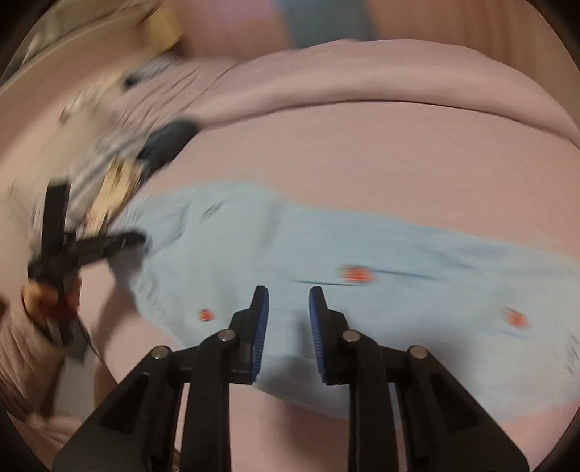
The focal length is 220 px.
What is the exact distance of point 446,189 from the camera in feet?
0.71

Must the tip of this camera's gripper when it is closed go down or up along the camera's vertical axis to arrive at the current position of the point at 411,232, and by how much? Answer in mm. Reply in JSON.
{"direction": "up", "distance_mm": 40}

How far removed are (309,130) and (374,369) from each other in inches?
16.55

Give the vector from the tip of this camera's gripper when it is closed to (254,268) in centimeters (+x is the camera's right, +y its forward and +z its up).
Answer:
(-4.0, 10.1, 0.1)

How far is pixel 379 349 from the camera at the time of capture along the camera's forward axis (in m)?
0.07

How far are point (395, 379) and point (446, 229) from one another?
18.0cm

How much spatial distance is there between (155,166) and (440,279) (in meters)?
0.67

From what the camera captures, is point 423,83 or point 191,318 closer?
point 191,318

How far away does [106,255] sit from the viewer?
256mm

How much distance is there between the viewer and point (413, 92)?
337 millimetres

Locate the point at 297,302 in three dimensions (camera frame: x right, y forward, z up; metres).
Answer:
(0.005, 0.192, -0.060)

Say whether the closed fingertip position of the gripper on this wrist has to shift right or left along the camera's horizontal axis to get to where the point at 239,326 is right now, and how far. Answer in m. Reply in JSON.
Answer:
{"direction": "left", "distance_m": 0.024}

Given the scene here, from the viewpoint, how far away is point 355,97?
1.336ft

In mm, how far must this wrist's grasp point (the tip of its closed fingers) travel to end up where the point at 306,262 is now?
88

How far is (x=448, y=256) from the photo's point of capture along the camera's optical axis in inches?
6.62

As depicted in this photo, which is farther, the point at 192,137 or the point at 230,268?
the point at 192,137

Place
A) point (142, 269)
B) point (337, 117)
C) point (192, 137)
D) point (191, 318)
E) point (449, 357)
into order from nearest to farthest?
point (449, 357) → point (191, 318) → point (142, 269) → point (337, 117) → point (192, 137)

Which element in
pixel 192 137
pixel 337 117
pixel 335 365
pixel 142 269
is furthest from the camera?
pixel 192 137

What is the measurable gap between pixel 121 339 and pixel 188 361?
29.8 cm

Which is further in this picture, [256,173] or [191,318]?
[256,173]

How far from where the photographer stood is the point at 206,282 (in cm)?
24.0

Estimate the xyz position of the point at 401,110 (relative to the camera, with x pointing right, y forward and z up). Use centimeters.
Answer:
(23.0, 36.8, 26.0)

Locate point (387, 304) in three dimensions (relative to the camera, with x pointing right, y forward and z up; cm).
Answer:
(7.9, 16.4, -5.6)

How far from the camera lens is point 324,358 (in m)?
0.07

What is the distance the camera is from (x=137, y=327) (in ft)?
0.78

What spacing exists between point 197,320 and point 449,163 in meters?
0.38

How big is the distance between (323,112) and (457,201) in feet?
1.18
